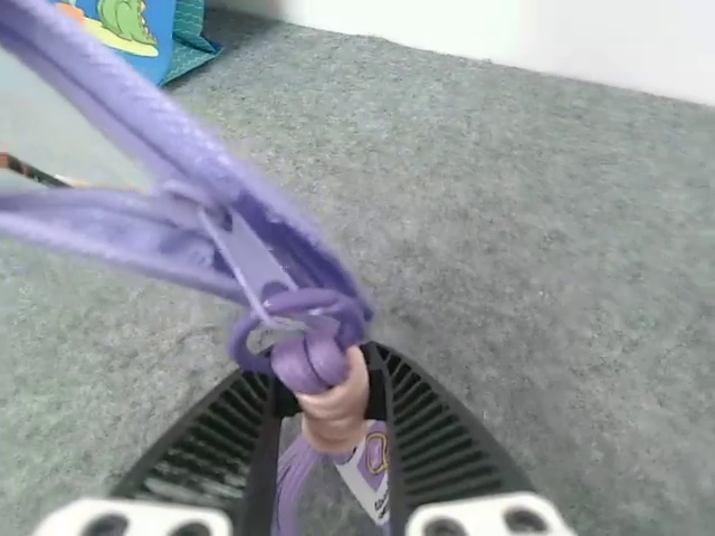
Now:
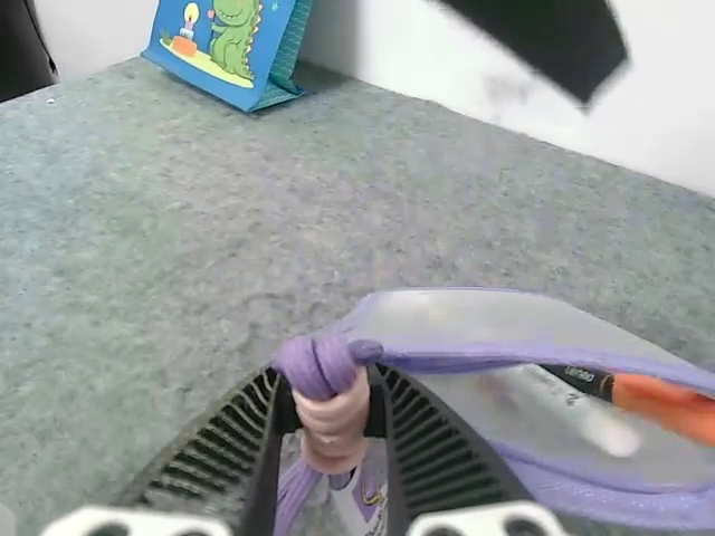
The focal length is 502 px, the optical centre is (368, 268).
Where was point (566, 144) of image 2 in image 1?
[540, 66]
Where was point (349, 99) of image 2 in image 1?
[278, 50]
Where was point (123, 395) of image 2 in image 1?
[44, 496]
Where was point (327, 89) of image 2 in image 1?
[251, 40]
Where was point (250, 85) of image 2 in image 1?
[154, 52]
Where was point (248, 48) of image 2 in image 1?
[142, 5]
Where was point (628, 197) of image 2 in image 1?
[621, 123]
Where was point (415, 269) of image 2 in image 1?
[380, 262]
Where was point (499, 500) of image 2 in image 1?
on the gripper
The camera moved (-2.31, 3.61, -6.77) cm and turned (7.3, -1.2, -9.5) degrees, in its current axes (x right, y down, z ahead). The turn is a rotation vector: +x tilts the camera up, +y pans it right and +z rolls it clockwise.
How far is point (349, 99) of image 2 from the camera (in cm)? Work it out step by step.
Match in image 1: (278, 50)
Lens distortion: small
With the camera's turn undone = (278, 50) rotated by (-7.3, 1.2, 9.5) degrees = (323, 112)
Disparity in x = 323 - 349 = -26 px
Pixels from centre = 323 - 368 = -45 px
Depth = (focal length * move right - pixels from centre * move ahead) / disparity = (502 * (-2.31) - (-45) * (-6.77)) / (-26) = (-1159.62 - 304.65) / (-26) = -1464.27 / (-26) = 56.3 cm
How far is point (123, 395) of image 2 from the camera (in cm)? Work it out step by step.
Match in image 1: (44, 496)
Lens distortion: small
With the camera's turn undone = (44, 496) rotated by (-7.3, 1.2, 9.5) degrees = (-1, 513)
Disparity in x = -1 - 123 = -124 px
Pixels from centre = -1 - 368 = -369 px
Depth = (focal length * move right - pixels from centre * move ahead) / disparity = (502 * (-2.31) - (-369) * (-6.77)) / (-124) = (-1159.62 - 2498.13) / (-124) = -3657.75 / (-124) = 29.5 cm
